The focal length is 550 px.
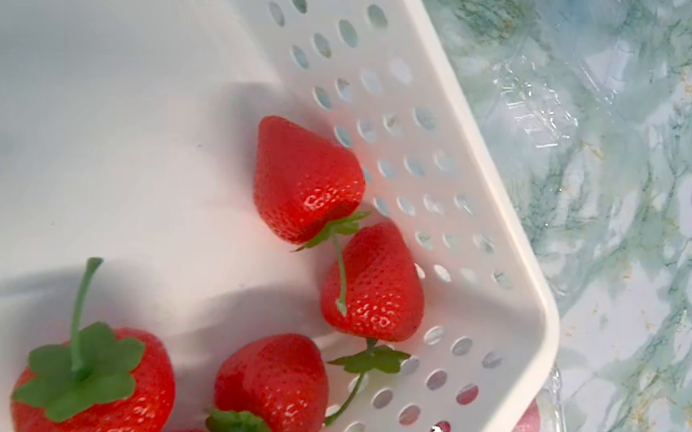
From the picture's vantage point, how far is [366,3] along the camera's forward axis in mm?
164

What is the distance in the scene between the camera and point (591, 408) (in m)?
0.322

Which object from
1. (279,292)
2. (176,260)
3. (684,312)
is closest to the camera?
(176,260)

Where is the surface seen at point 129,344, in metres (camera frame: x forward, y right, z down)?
(0.167, -0.060, 0.034)

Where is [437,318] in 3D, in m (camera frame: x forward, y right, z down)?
(0.222, 0.039, 0.039)

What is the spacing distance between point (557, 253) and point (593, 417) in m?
0.105

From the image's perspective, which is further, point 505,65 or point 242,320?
point 505,65

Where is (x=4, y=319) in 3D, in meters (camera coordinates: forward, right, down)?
(0.176, -0.097, 0.028)

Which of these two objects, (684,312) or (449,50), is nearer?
(449,50)

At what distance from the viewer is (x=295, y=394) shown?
0.187 m

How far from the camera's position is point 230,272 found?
0.210 meters

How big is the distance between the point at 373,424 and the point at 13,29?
16.2cm

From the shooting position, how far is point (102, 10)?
187 millimetres

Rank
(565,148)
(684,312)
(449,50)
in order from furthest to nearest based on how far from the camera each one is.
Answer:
1. (684,312)
2. (565,148)
3. (449,50)

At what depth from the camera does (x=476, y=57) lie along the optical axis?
0.881ft

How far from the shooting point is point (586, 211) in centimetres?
31.7

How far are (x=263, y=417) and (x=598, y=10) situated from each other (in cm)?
28.9

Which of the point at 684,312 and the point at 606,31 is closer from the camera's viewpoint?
the point at 606,31

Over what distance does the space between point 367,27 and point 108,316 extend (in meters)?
0.120

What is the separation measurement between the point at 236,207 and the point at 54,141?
5.9 cm

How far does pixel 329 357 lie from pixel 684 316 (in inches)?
12.00

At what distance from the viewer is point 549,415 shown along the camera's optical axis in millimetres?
303

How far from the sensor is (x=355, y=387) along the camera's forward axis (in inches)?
8.51
